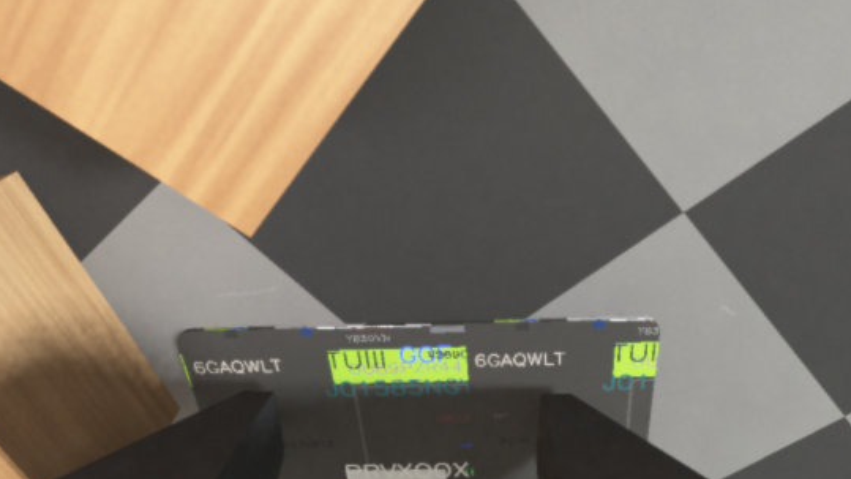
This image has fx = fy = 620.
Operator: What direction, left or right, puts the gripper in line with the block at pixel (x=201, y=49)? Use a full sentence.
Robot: The block at pixel (x=201, y=49) is positioned to the gripper's left.
